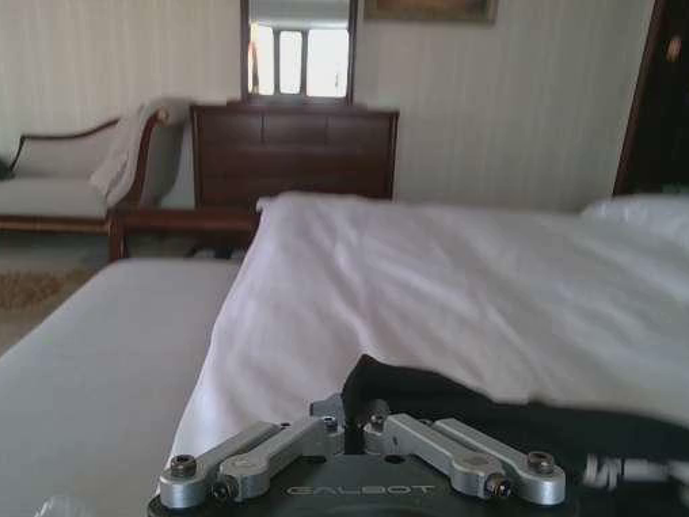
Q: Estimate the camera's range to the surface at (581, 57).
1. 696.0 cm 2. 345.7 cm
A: 2.
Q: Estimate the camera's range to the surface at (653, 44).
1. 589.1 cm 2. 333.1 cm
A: 2.
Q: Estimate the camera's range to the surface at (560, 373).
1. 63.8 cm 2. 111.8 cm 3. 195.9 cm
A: 1.
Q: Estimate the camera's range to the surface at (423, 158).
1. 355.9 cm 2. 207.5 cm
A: 1.
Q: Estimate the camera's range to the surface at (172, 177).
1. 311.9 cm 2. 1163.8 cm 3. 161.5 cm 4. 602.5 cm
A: 1.
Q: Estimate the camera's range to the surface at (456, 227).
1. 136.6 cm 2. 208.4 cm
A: 1.
